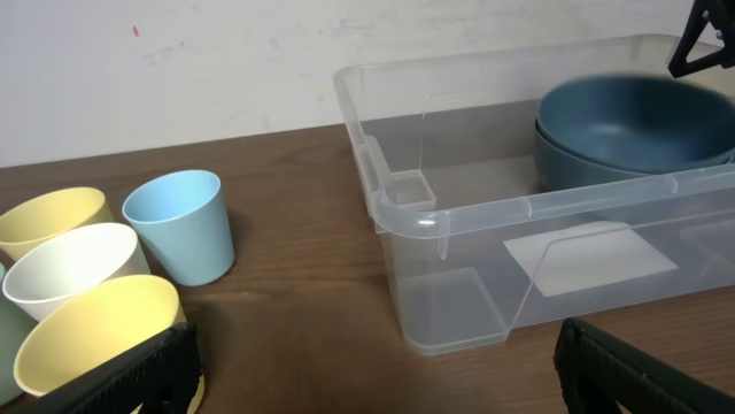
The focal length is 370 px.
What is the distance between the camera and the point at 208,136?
58.5cm

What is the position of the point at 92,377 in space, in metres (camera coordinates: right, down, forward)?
(-0.049, 0.030, 0.065)

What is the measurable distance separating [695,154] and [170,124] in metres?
0.656

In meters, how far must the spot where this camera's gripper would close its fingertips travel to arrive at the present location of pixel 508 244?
0.132

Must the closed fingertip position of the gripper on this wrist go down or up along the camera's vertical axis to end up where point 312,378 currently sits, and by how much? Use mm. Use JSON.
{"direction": "down", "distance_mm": 86}

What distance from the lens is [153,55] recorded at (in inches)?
20.00

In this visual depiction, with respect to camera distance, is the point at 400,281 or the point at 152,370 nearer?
the point at 152,370

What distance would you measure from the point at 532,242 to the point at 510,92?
27.7cm

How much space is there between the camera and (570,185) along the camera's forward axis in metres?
0.351

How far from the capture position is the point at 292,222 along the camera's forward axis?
407 millimetres

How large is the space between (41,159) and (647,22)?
38.28 inches

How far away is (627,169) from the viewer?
0.307 meters

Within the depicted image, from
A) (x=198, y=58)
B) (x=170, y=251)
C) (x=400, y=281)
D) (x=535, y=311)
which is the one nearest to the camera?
(x=400, y=281)

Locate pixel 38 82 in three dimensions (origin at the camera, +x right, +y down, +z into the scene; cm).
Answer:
(-45.3, -17.1, 50.4)

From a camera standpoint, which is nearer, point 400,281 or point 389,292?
point 400,281

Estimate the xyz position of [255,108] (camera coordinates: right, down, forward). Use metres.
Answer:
(-0.176, -0.152, 0.572)

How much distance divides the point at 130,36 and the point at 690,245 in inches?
25.09

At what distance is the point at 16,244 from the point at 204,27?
35.5 cm

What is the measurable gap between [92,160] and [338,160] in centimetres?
37.8

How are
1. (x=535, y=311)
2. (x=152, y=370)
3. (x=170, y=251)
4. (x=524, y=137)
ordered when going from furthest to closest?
(x=524, y=137) > (x=170, y=251) > (x=535, y=311) > (x=152, y=370)

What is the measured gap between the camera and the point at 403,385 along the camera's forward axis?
0.251 meters

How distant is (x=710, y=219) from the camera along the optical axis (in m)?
0.225

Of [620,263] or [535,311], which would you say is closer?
[620,263]

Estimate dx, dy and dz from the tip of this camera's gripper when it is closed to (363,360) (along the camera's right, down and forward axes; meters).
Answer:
(-0.004, 0.076, 0.174)

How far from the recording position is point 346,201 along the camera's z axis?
431 mm

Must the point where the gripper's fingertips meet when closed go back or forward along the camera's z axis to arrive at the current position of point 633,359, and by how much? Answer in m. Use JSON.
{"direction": "back", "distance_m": 0.028}

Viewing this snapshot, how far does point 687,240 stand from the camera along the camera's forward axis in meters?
0.238
